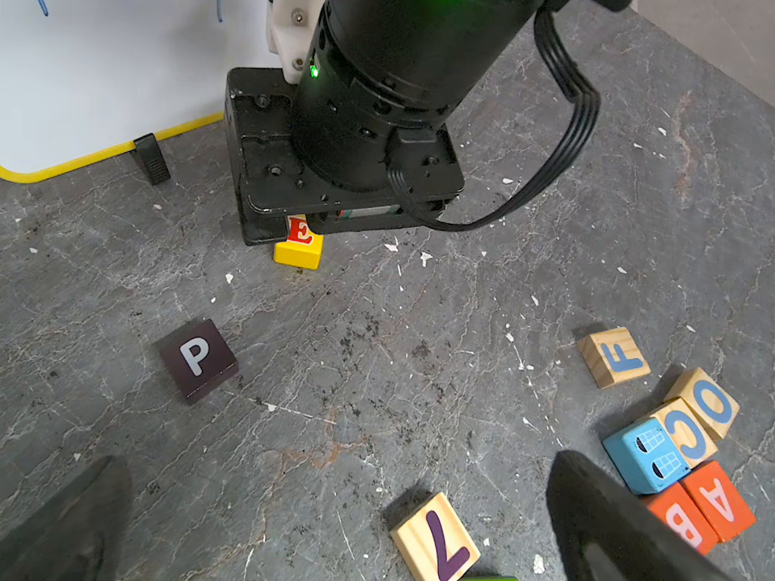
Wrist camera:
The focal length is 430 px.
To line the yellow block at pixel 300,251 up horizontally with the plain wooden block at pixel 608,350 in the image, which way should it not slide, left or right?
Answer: Left
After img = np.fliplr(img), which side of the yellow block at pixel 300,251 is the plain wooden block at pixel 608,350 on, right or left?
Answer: Left
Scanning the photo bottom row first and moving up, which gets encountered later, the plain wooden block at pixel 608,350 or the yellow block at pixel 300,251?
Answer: The yellow block
